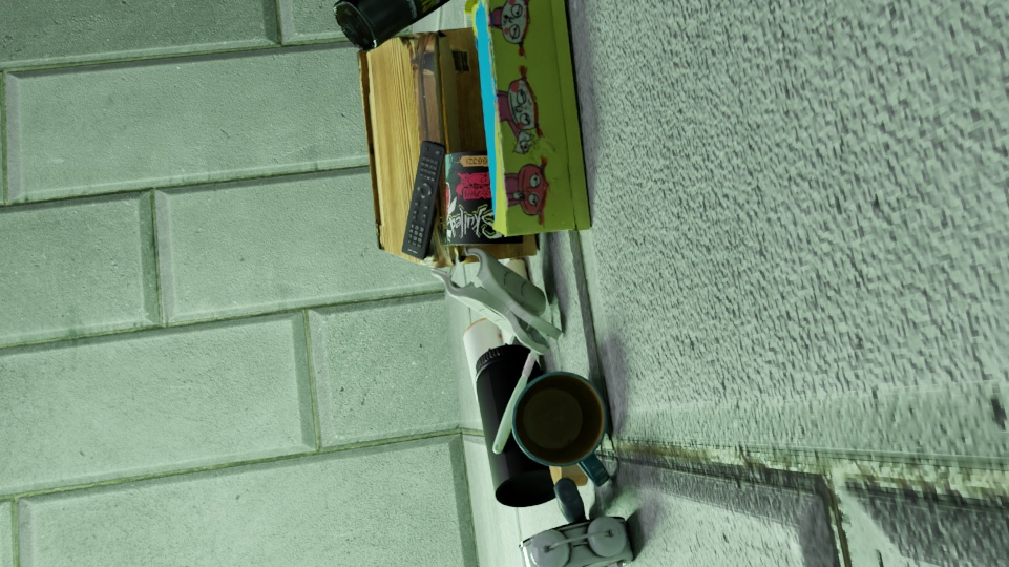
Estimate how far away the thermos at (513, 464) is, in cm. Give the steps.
Edges: (498, 346), (528, 506)
Real size across the line of sight ≈ 19.9 cm
Size in pixels = sqrt((528 - 498)^2 + (506 - 346)^2) = 163 px
Focal length ≈ 960 px
Depth = focal length * real size / size in pixels = 960 * 19.9 / 163 = 117.2 cm
